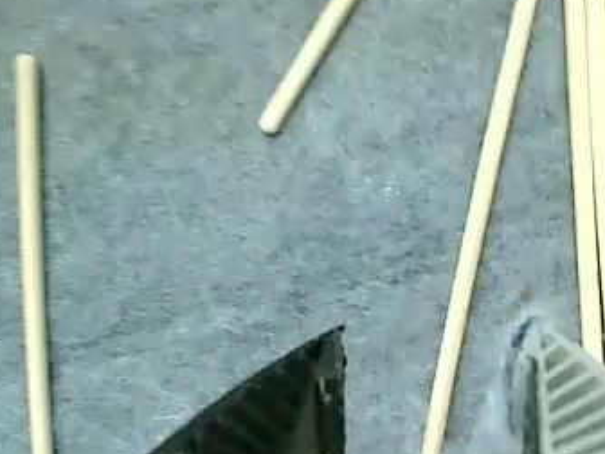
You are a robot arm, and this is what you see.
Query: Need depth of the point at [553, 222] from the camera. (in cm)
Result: 21.5cm
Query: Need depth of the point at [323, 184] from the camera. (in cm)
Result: 22.7cm
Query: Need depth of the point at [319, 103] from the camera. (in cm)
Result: 22.4cm
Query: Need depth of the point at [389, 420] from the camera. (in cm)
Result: 23.4cm
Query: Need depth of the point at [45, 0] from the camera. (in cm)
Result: 24.0cm
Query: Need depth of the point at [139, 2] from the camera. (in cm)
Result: 23.3cm
